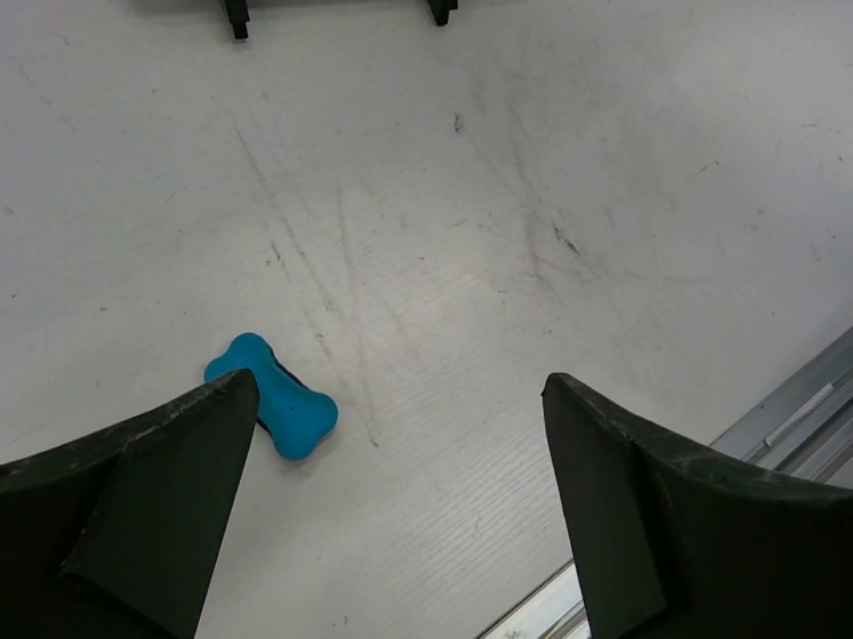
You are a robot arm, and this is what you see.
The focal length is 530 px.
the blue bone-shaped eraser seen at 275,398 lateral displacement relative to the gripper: Left by 7.1 centimetres
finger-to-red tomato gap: Not found
